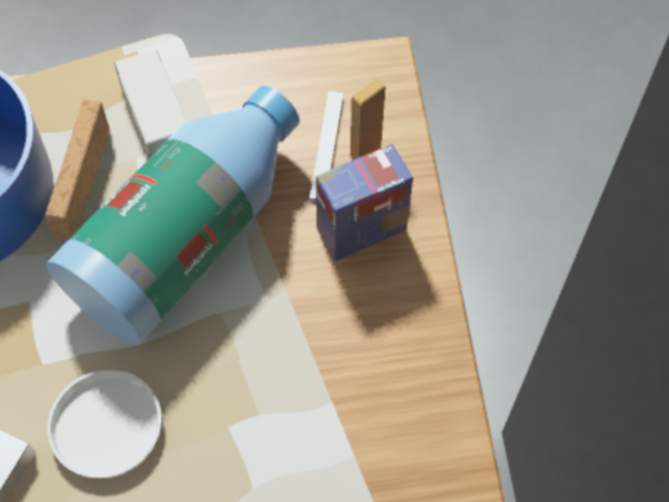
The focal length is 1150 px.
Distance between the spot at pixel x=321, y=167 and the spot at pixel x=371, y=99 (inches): 2.4
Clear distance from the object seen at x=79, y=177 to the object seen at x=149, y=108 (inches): 0.6
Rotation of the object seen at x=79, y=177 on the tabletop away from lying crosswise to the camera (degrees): 80
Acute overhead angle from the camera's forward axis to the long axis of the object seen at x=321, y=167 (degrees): 8
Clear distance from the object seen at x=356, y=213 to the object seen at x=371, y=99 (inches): 1.0
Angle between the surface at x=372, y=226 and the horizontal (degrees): 90
